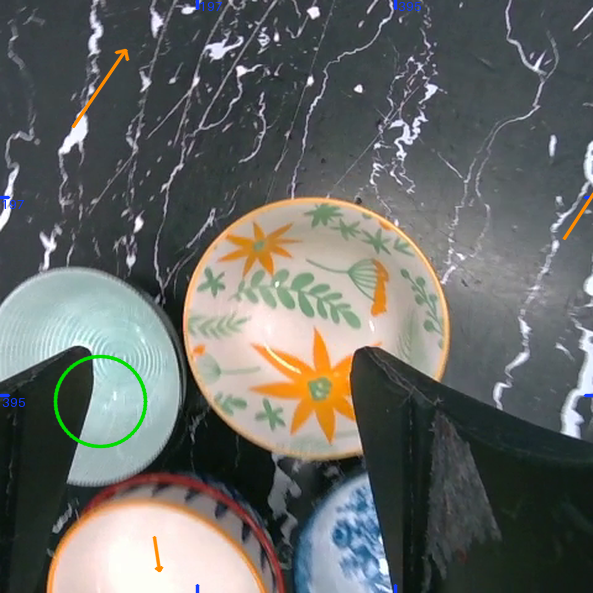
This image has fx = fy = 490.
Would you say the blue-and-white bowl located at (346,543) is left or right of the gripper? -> right
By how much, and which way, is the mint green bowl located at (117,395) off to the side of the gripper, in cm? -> left by 6.5
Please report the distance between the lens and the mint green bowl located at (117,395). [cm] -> 27.4
